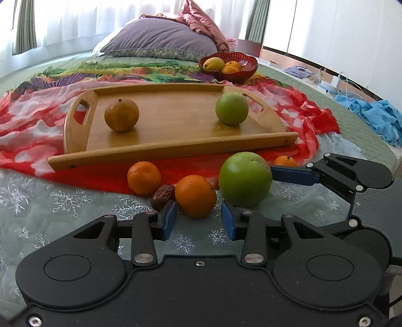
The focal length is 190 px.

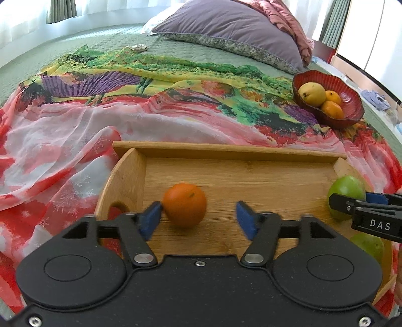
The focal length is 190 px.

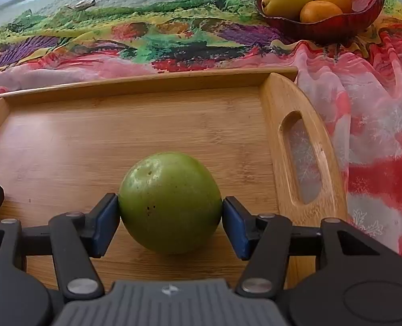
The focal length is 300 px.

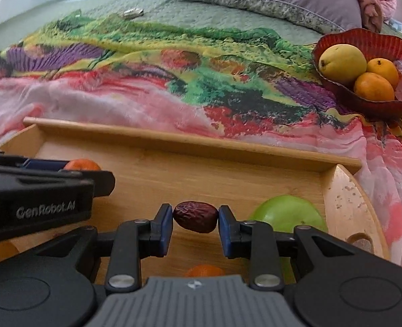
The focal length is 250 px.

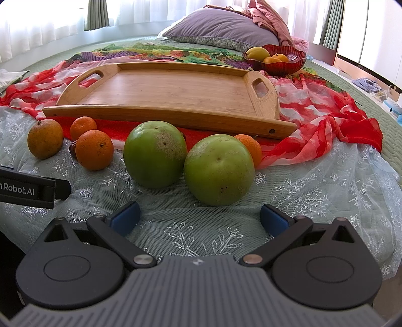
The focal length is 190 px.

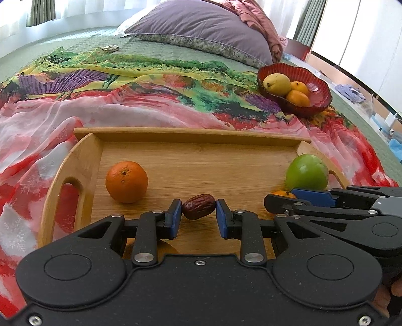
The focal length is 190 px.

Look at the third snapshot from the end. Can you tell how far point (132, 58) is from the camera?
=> 13.6 inches
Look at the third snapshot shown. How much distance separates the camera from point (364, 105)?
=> 9.7 inches
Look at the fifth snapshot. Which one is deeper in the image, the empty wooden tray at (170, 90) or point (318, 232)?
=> the empty wooden tray at (170, 90)
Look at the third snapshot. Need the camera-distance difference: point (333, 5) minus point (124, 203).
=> 8.7 inches
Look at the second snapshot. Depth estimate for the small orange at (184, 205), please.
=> 5.8 inches
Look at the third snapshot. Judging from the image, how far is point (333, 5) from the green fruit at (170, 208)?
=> 15.2 inches
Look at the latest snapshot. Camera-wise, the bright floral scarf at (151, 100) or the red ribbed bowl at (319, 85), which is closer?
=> the bright floral scarf
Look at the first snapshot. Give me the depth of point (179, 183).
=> 6.5 inches
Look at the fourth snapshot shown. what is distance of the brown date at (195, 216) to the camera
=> 5.3 inches
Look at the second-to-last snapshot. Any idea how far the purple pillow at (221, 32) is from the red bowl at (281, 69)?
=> 21.0 inches
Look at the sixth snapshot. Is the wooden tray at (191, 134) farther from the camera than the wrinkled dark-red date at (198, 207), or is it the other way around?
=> the wooden tray
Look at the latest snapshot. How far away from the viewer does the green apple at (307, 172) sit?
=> 7.5 inches
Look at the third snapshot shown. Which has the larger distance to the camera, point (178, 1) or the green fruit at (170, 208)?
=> point (178, 1)
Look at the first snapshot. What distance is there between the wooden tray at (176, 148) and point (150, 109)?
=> 5.5 inches
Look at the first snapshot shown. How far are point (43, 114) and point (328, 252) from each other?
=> 16.7 inches
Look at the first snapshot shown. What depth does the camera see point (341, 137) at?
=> 14.3 inches
